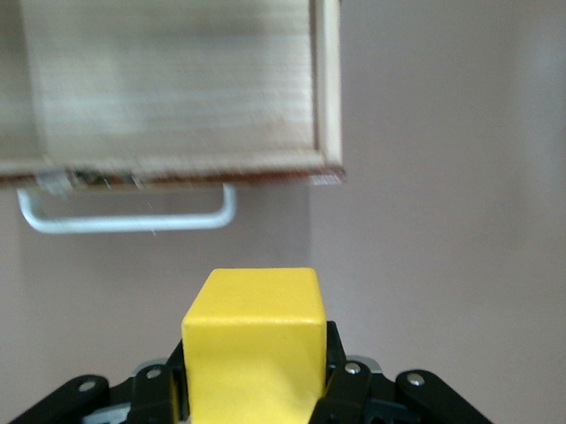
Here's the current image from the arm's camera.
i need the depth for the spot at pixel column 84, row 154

28.5 cm

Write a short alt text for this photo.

A black gripper holds a yellow block near a wooden box with a white handle.

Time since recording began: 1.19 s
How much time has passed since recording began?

1.19 s have passed since recording began.

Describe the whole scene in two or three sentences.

A black gripper at the bottom of the view holds a yellow block. Above it, at the upper left, is a pale wooden drawer or box with a white handle along its lower edge. The background is a plain greyish surface.

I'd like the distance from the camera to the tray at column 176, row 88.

28.1 cm

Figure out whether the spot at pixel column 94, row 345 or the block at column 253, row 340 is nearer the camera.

the block at column 253, row 340

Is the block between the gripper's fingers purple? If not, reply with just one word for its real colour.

Yellow

